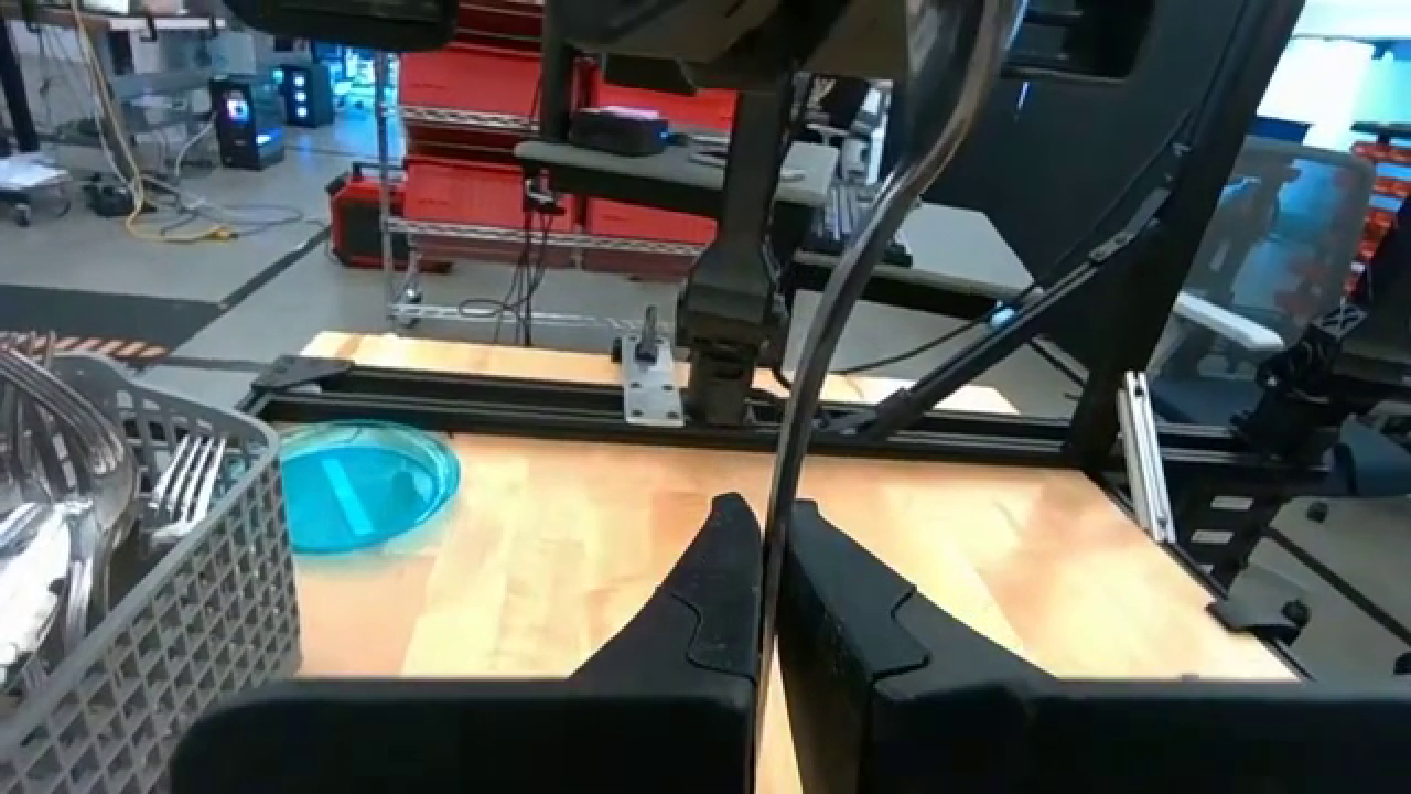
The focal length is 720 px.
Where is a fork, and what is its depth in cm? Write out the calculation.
Pixel: (184, 492)
Opposite edges: (157, 484), (210, 501)
Apparent size = √((210 − 157)² + (501 − 484)²) = 56 px
Physical size ≈ 2.1 cm
Distance from the camera = focal length × physical size ÷ apparent size = 720 × 2.1 ÷ 56 = 27.0 cm
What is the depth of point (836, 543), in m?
0.086
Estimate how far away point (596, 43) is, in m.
0.119
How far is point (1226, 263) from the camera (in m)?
1.698
